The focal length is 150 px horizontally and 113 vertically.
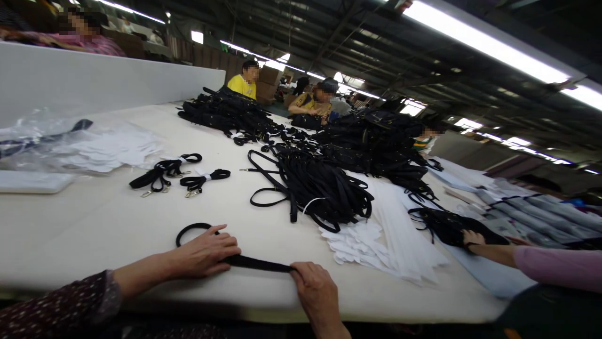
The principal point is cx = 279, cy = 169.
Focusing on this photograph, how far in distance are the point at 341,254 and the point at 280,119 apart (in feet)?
4.666

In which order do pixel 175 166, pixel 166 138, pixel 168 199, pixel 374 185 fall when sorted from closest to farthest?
pixel 168 199 < pixel 175 166 < pixel 166 138 < pixel 374 185

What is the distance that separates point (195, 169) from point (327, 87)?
145.4 cm

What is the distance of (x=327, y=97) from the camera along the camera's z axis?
1501mm

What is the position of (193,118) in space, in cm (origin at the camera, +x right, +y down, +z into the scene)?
(-50.6, -39.5, 88.8)

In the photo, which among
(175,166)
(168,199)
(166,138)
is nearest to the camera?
(168,199)

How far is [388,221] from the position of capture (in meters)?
0.615

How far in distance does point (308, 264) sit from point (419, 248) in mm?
473

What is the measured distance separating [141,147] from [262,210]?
1.824ft

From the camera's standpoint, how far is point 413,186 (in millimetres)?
995

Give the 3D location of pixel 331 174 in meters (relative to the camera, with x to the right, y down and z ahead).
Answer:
(0.212, 0.032, 0.612)

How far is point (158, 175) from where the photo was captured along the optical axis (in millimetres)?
508

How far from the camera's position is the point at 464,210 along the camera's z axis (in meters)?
0.992

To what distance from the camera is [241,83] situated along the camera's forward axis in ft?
5.247

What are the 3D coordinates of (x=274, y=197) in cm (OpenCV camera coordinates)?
(-1.9, 14.3, 56.8)

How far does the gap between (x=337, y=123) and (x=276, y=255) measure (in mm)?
1106

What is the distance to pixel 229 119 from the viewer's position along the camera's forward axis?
37.61 inches

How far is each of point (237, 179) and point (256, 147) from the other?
356 millimetres

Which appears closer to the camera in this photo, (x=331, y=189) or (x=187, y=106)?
(x=331, y=189)

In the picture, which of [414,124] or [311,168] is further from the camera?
[414,124]

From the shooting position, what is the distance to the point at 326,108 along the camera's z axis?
64.59 inches

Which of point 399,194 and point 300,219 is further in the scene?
point 399,194

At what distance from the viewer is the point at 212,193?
1.691ft
